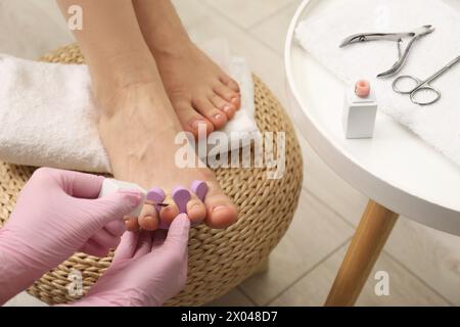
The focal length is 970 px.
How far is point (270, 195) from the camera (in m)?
1.263
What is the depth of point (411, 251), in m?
1.579
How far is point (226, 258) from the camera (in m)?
1.233
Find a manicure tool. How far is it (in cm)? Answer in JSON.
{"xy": [392, 38], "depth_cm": 118.8}
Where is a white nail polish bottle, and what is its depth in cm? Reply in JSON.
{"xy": [360, 111], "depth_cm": 107.6}
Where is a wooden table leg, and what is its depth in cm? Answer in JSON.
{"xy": [362, 254], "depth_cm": 126.7}
